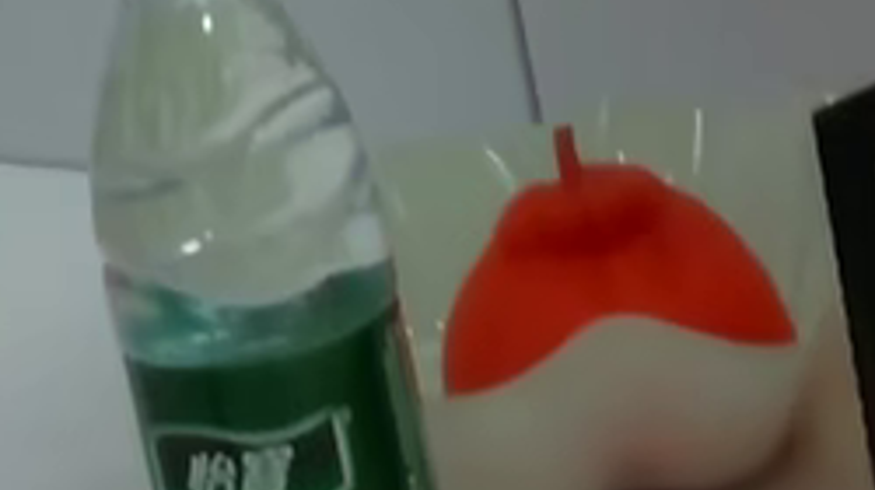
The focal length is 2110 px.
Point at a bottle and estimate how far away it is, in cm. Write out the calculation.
Position in the image: (239, 229)
Opposite edges: (115, 325), (389, 266)
Size in pixels = √((389 - 115)² + (325 - 266)²) = 280 px
Physical size ≈ 5.7 cm
Depth = focal length · physical size / size in pixels = 2110 · 5.7 / 280 = 43.0 cm
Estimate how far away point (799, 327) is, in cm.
56.4
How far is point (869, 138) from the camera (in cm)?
39.1
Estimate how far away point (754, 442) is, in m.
0.477
